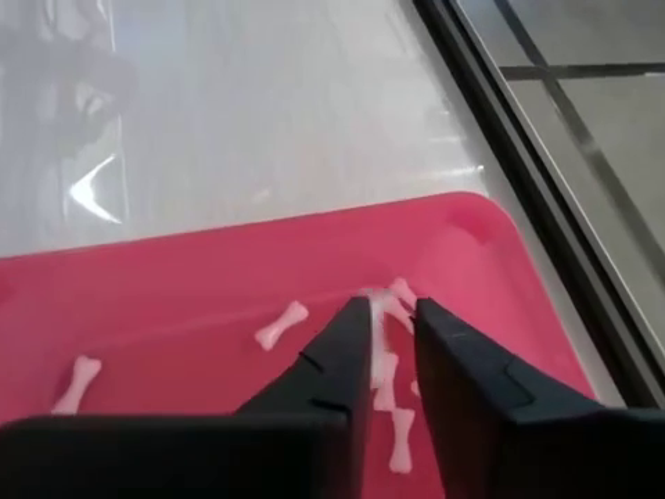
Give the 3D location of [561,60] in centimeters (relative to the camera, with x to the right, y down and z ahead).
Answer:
(87.0, -71.8, 165.1)

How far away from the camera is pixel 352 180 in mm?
247

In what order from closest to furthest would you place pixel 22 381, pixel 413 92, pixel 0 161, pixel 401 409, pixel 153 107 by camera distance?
pixel 22 381 → pixel 401 409 → pixel 0 161 → pixel 153 107 → pixel 413 92

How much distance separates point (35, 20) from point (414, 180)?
0.236 meters

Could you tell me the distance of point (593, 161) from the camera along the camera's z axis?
1.430 m

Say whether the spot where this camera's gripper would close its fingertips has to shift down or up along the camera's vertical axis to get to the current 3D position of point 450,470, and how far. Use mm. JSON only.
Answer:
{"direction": "down", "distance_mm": 21}

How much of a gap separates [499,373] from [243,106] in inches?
9.03

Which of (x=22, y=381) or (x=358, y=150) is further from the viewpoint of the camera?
(x=358, y=150)

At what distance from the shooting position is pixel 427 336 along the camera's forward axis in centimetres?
8.9

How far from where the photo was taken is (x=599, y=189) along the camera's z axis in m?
1.377

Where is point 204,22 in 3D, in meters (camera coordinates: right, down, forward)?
(-0.080, -0.142, 0.287)

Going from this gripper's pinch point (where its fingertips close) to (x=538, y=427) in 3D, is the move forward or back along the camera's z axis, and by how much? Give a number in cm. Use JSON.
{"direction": "back", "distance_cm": 5.7}

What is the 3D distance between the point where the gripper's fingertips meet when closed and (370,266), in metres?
0.091

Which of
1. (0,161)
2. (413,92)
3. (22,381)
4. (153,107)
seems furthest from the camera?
(413,92)

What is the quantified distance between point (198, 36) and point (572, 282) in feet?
0.854

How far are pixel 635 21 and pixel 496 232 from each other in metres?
2.320

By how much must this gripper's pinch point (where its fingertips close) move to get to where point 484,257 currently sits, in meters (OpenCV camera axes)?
(0.044, -0.015, 0.071)

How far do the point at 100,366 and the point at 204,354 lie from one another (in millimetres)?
39

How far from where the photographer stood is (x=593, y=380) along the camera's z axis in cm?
21.2

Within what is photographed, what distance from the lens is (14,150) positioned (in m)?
0.226

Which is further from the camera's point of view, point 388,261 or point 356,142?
point 356,142

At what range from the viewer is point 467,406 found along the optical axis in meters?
0.071

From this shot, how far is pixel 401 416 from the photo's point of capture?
0.186 meters

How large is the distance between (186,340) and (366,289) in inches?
3.22

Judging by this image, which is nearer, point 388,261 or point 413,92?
point 388,261

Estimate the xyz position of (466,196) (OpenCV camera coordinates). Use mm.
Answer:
(51, -20, 169)

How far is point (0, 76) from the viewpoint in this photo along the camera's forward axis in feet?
0.801
